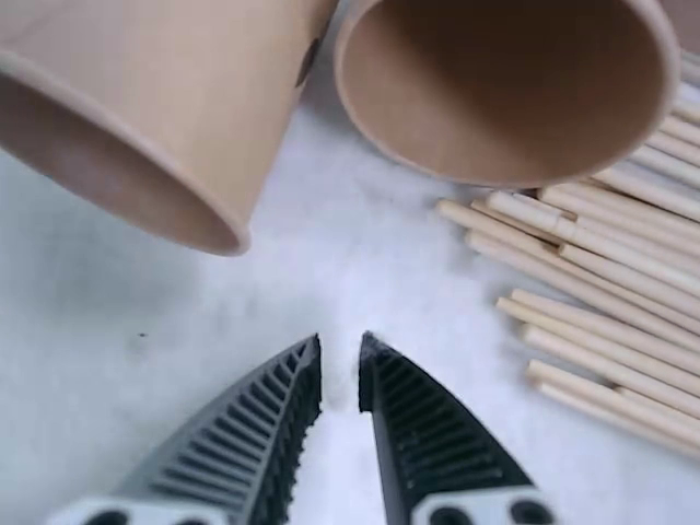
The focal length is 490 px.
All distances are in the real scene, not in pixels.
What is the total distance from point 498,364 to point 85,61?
0.391 feet

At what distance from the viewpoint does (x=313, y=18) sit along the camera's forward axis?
0.362 ft

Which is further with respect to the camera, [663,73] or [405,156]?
[405,156]

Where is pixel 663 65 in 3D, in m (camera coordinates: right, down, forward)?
(0.056, -0.035, 0.088)

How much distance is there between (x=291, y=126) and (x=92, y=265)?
0.226ft

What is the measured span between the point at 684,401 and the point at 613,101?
0.09 metres

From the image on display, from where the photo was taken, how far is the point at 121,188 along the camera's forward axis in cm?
12.2

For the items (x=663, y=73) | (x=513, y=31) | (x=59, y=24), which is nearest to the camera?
(x=59, y=24)

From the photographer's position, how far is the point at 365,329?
0.14 metres

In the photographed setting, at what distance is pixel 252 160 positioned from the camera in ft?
0.32

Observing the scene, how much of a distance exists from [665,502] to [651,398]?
29mm

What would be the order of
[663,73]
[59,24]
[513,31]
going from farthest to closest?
[513,31] → [663,73] → [59,24]

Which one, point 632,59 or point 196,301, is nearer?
point 632,59

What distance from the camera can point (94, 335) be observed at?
13.5 cm

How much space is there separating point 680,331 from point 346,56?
11.8 cm

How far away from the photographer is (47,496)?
0.418 ft

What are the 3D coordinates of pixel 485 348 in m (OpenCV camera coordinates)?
(0.038, 0.024, 0.140)

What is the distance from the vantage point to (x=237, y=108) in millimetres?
90

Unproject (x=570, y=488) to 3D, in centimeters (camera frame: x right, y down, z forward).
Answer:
(5.9, 6.1, 13.4)

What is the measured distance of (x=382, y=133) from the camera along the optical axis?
134 mm

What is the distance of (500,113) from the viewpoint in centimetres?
13.6

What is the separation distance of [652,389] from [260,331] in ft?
0.36
